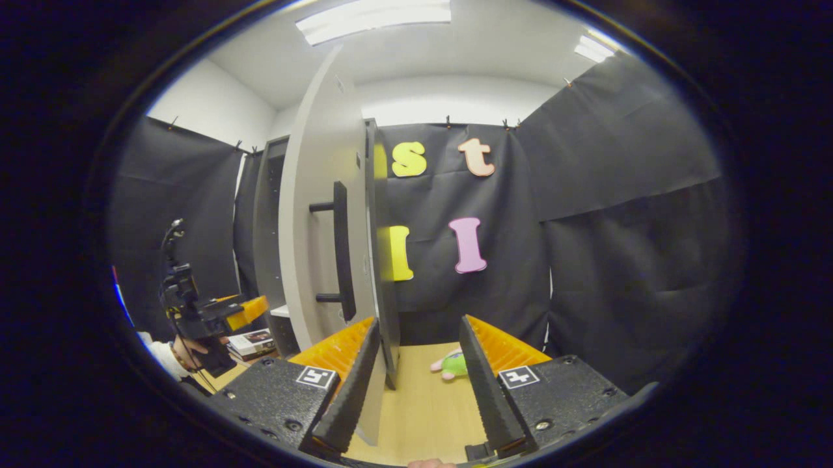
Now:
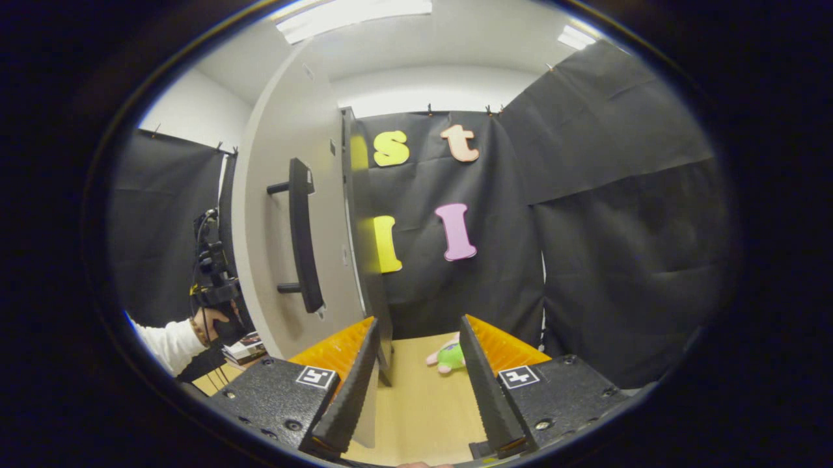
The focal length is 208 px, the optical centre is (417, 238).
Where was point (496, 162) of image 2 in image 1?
[511, 178]
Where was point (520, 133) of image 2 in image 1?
[535, 149]
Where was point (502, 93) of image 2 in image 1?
[519, 106]
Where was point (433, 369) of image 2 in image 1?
[437, 375]
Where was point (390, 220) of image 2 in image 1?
[405, 230]
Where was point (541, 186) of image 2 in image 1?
[553, 203]
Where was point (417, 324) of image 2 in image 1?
[424, 332]
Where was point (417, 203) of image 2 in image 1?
[432, 215]
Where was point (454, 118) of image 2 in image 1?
[472, 131]
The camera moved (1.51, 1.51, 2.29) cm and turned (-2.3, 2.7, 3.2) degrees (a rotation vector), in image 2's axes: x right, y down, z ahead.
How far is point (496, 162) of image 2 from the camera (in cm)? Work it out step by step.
In image 1: (511, 178)
Lens distortion: too large to triangulate
Depth ≈ 84.6 cm
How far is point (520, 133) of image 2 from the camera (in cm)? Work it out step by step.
In image 1: (535, 149)
Lens distortion: too large to triangulate
Depth ≈ 74.1 cm
